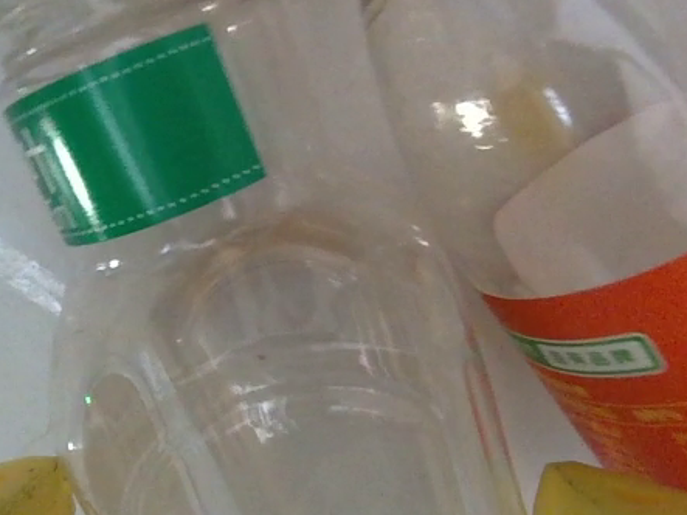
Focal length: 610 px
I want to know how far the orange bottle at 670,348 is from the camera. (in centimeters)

7.6 cm

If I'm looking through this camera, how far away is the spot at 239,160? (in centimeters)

7.5 cm

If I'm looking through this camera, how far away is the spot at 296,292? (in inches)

5.1 in

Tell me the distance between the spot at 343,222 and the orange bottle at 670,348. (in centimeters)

7.0 cm

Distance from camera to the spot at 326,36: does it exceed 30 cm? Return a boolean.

false

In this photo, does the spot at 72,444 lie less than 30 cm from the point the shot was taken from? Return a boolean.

true

